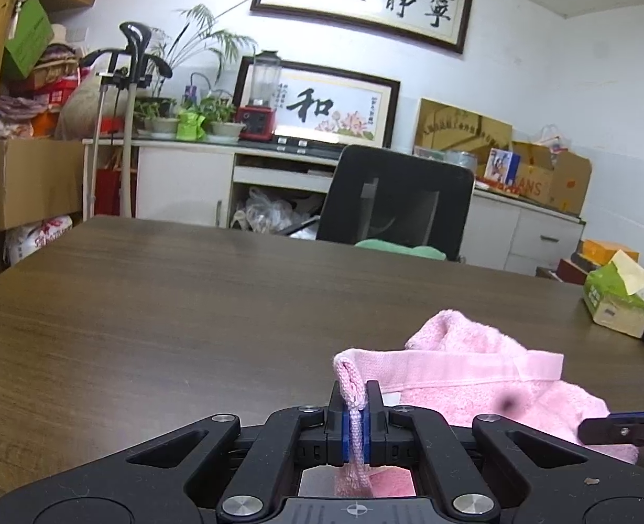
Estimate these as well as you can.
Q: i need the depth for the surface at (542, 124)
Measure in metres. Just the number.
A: 1.984
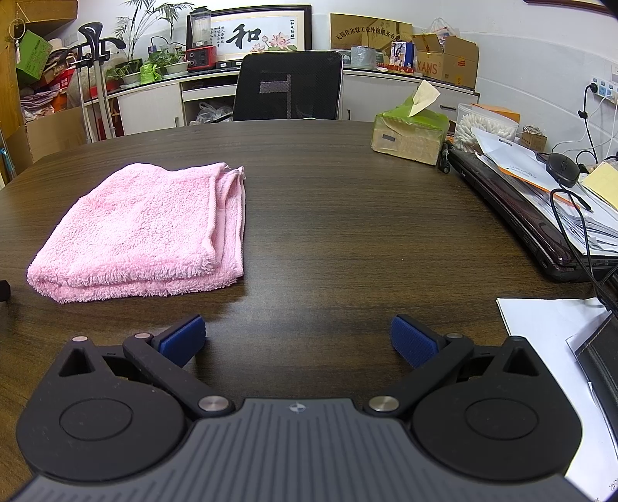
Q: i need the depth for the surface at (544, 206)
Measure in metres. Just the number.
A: 0.214
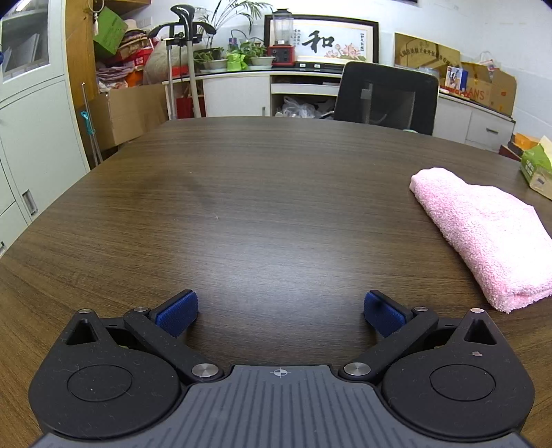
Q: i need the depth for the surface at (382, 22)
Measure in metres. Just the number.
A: 1.327
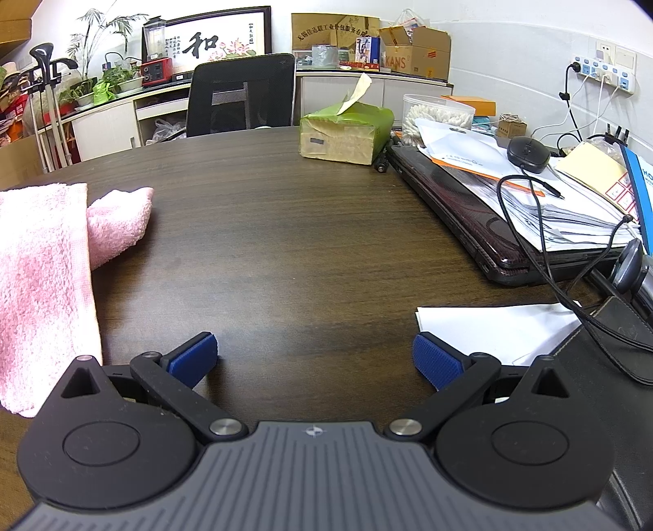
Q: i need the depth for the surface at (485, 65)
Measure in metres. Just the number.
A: 1.025
